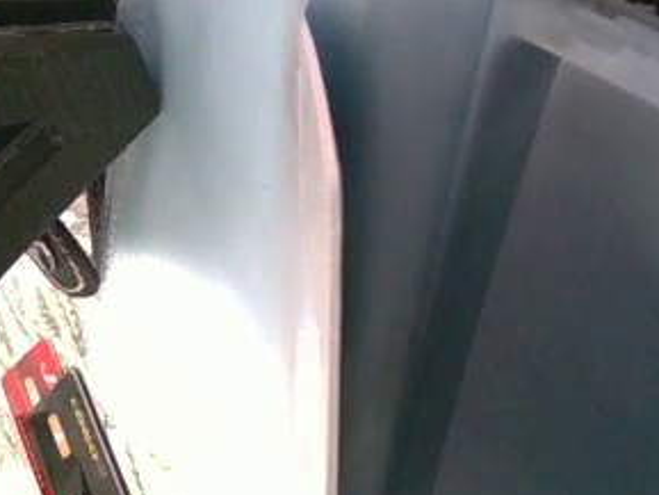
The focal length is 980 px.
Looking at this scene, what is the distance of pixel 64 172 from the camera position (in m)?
0.137

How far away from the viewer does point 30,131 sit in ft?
0.452

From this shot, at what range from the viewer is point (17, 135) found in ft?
0.459

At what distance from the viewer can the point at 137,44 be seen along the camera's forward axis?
0.463 feet

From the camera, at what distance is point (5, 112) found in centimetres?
12.5

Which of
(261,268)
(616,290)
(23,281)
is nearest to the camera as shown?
(616,290)

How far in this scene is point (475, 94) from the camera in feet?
0.301

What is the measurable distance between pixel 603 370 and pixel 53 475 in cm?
19.4

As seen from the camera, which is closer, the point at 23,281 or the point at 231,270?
the point at 231,270

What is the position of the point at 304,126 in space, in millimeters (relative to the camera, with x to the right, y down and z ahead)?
(-3, -13, 106)

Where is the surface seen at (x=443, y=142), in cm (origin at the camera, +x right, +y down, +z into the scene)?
(1.1, -1.0, 9.4)

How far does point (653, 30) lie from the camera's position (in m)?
0.078

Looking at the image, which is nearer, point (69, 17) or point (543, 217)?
point (543, 217)

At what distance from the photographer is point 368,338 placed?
108 mm

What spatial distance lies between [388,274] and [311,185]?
0.042 feet

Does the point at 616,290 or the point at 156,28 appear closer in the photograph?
the point at 616,290

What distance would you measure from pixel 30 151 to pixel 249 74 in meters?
0.039

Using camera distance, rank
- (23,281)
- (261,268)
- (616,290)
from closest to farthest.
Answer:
(616,290) < (261,268) < (23,281)

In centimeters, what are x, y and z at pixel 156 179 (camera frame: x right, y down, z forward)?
(-2.6, -1.0, 14.8)

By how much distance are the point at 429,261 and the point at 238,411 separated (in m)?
0.057

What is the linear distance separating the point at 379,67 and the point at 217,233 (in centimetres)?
4.7

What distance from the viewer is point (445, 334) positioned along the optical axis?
0.342 ft

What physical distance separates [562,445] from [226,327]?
0.193ft
